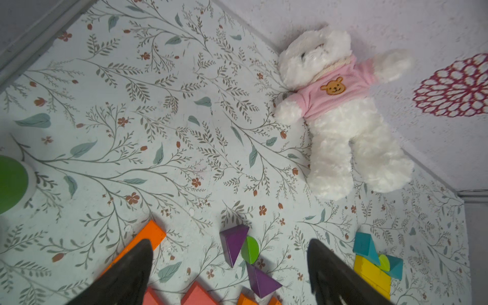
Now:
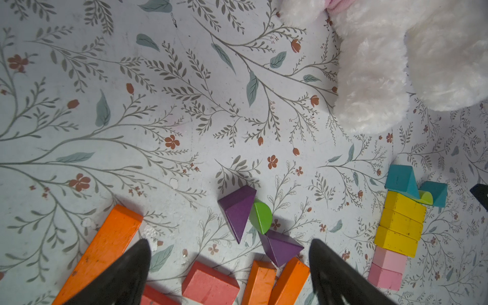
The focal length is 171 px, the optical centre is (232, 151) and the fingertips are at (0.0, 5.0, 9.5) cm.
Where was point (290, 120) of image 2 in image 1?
[277, 182]
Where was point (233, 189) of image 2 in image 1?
[232, 226]
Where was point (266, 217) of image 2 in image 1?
[254, 252]
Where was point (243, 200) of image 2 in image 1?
[239, 233]
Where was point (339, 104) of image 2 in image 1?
[310, 176]
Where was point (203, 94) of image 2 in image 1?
[221, 155]
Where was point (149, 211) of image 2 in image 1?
[171, 229]
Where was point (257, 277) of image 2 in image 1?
out of view
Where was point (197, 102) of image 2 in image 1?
[217, 159]
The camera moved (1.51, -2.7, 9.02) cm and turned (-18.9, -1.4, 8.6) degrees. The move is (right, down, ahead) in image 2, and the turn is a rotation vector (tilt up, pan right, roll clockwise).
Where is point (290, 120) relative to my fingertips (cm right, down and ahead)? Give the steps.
Same point in image 1: (277, 182)
Lens distortion: small
With the camera's turn undone = (277, 182) rotated by (18.9, 1.4, -8.6) degrees = (281, 118)
Disparity in x = 281 - 290 = -9 px, too small to triangulate
Depth: about 23.1 cm
Right of the camera: about 7.9 cm
Down from the camera: about -3.8 cm
From the fingertips = (right, down, depth) - fingertips = (7.9, -3.8, 23.1) - (0.0, 5.0, 9.5) = (7.9, -8.8, 13.6) cm
Between the fingers? no
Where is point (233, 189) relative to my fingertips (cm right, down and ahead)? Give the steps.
Same point in image 1: (232, 226)
Lens distortion: small, but non-square pixels can throw off triangulation
Depth: about 20.4 cm
Right of the camera: about 0.1 cm
Down from the camera: about 4.3 cm
From the fingertips = (right, down, depth) - fingertips = (0.1, 4.3, 20.4) - (0.0, 5.0, 9.5) = (0.1, -0.7, 10.9) cm
Between the fingers? no
